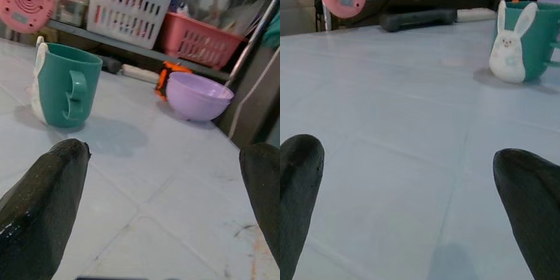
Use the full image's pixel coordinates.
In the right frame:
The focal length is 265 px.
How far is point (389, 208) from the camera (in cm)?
18.3
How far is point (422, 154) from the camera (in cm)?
23.2
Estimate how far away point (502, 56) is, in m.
0.341
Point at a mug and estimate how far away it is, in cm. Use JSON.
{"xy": [526, 41], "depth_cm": 31.6}
